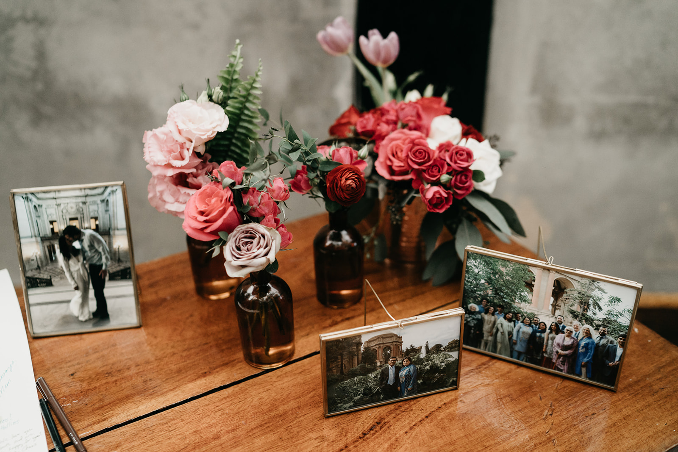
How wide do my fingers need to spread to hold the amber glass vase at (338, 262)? It measures about 5.3 centimetres.
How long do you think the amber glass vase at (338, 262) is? Maybe 10.8 centimetres.
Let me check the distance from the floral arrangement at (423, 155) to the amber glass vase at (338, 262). Around 14.9 centimetres.
